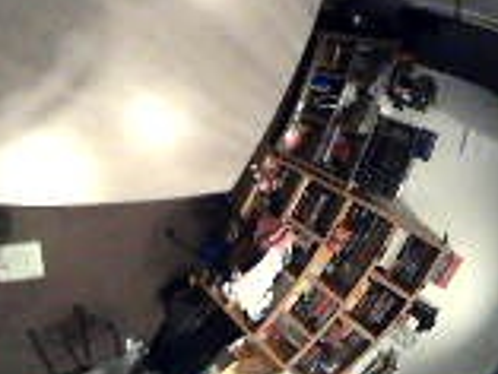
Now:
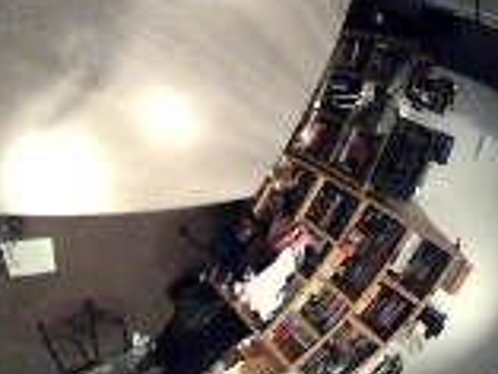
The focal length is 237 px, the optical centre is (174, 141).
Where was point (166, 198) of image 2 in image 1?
[147, 190]
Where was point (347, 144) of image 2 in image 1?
[330, 144]
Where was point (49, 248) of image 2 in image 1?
[37, 252]
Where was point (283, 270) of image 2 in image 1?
[270, 270]
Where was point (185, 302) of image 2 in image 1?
[176, 306]
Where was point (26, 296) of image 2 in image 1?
[16, 300]
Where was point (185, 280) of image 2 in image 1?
[175, 284]
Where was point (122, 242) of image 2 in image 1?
[110, 246]
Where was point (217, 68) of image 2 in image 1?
[192, 68]
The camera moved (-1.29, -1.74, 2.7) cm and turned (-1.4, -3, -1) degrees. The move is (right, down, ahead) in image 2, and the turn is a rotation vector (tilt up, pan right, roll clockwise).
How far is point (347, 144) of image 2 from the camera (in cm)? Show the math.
In image 1: (330, 144)
Lens distortion: too large to triangulate
Estimated depth: about 154.8 cm
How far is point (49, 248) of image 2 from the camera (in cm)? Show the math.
In image 1: (37, 252)
Lens distortion: too large to triangulate
Estimated depth: about 120.1 cm
